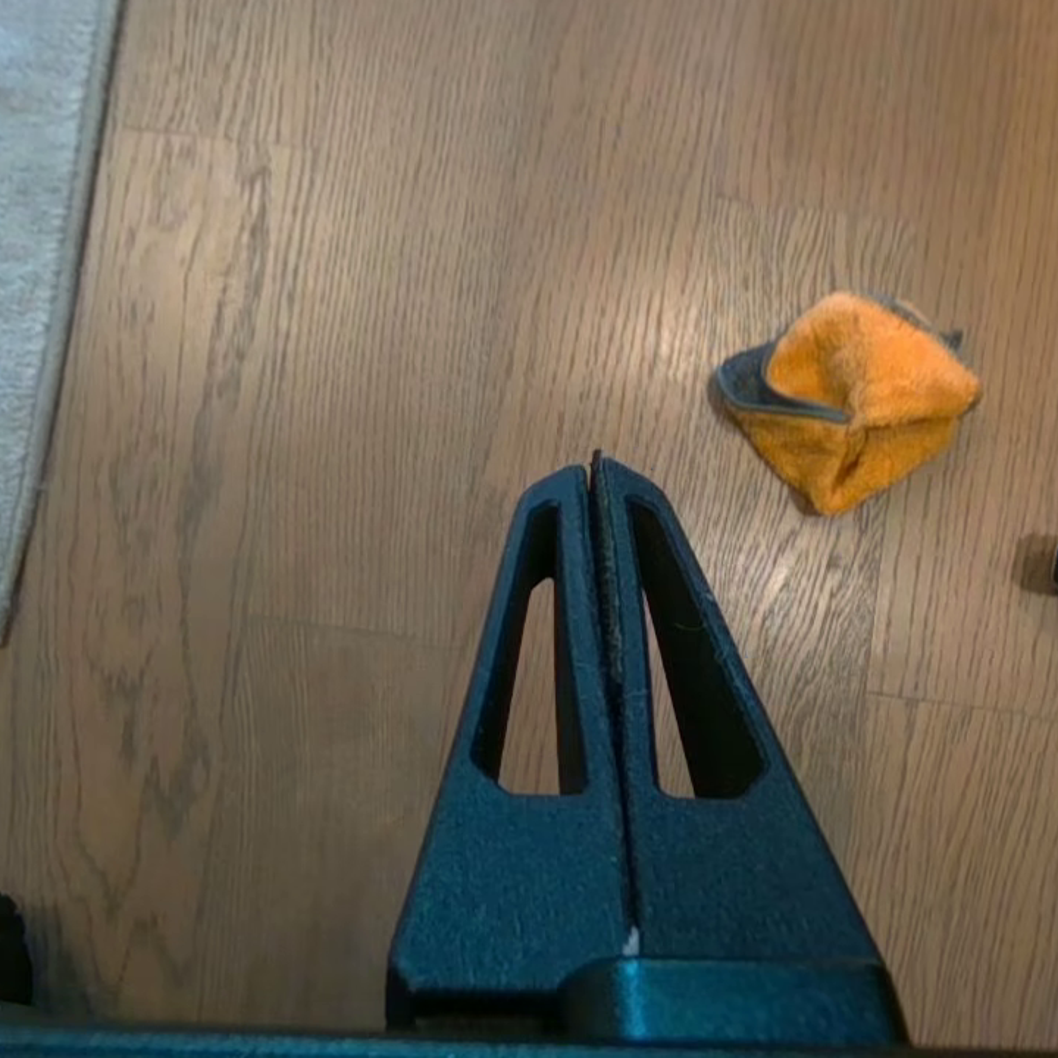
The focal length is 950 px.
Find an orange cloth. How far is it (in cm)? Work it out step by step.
Pixel: (879, 391)
Edge pixels: (762, 454), (939, 336)
Span in the image = sqrt((939 - 762)^2 + (454 - 336)^2) = 213 px
Actual span: about 11.6 cm
Depth = focal length * actual span / span in the image = 950 * 11.6 / 213 = 51.7 cm
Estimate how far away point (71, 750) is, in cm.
58.1
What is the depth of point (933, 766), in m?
0.56
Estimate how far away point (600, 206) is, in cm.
59.5
